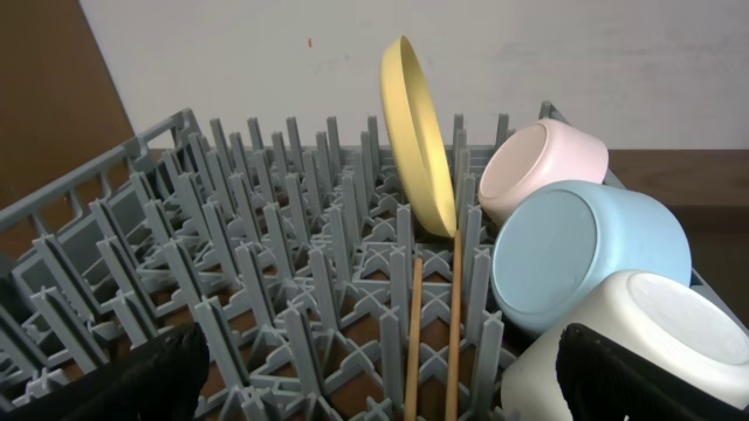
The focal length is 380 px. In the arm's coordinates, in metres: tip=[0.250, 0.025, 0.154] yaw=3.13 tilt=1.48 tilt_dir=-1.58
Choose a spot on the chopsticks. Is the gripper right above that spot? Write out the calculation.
Chopsticks: at (412, 339)
Going straight down, the gripper lands: below the image
Gap right in the image: about 0.019 m
Gap up in the image: about 0.118 m
Image right, in the arm's axes = (cos(yaw), sin(yaw)) = (cos(3.13), sin(3.13)) = (-1.000, 0.012)
Image up, in the arm's axes = (-sin(yaw), cos(yaw)) = (-0.012, -1.000)
Move = gap right * image right + gap up * image up = 0.019 * (-1.000, 0.012) + 0.118 * (-0.012, -1.000) = (-0.020, -0.118) m
New position = tip + move = (0.250, 0.025) + (-0.020, -0.118) = (0.230, -0.093) m
Distance to move = sqrt((-0.020)^2 + (-0.118)^2) = 0.120 m
Lined up (within 0.02 m)? 0.120 >= 0.02, so no
